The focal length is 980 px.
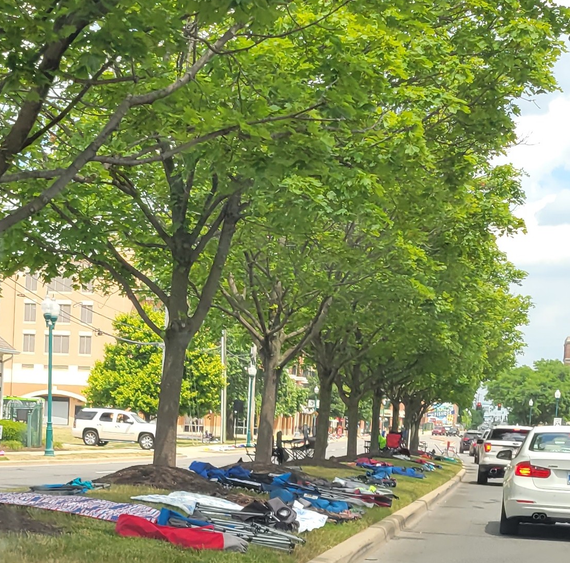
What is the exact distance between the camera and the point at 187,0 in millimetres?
6896

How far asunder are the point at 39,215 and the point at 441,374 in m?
25.2

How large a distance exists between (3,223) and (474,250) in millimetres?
14283

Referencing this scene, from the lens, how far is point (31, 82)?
23.8 feet

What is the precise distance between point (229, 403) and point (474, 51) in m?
63.5

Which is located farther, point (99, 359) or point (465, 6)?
point (99, 359)

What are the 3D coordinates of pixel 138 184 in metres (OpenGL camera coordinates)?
(-2.27, 1.49, -15.14)

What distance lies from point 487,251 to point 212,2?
50.5ft

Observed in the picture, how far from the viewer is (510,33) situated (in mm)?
12827

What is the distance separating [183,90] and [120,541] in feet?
13.4

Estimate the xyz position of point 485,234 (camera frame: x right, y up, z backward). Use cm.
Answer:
(406, 96, -1994)

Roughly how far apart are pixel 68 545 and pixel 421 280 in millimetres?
13212

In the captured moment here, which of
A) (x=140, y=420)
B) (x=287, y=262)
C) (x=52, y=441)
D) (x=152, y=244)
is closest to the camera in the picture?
(x=152, y=244)

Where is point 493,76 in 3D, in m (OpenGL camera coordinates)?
(2.83, 2.79, -13.35)

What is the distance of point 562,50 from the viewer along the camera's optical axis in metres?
14.1

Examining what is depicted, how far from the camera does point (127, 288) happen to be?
1535cm

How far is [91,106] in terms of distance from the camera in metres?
9.62

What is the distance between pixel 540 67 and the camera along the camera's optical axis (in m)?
13.2

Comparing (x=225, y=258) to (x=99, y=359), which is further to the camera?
(x=99, y=359)

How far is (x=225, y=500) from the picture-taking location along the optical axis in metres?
11.7

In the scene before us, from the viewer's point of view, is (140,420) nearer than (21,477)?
No

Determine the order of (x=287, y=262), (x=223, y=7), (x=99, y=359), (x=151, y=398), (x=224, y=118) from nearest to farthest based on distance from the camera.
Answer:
(x=223, y=7) < (x=224, y=118) < (x=287, y=262) < (x=151, y=398) < (x=99, y=359)

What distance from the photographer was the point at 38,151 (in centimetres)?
1297
